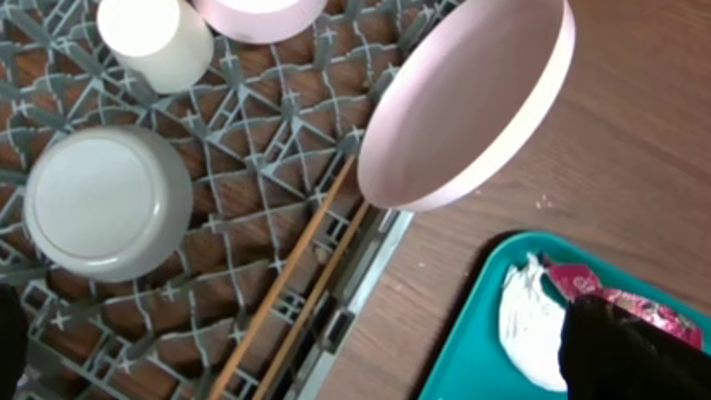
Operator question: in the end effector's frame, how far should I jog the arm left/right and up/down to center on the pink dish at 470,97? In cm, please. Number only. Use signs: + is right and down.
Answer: (11.9, 8.5)
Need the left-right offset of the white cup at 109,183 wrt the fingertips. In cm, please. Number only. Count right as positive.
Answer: -12.6
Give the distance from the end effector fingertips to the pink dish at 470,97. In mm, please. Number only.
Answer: 320
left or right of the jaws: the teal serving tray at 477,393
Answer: right
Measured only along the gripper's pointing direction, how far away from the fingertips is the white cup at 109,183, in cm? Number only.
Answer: 24.9
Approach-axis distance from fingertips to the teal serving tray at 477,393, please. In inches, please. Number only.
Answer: 9.3
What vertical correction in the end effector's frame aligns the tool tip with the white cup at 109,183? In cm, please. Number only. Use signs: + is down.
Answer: 13.4
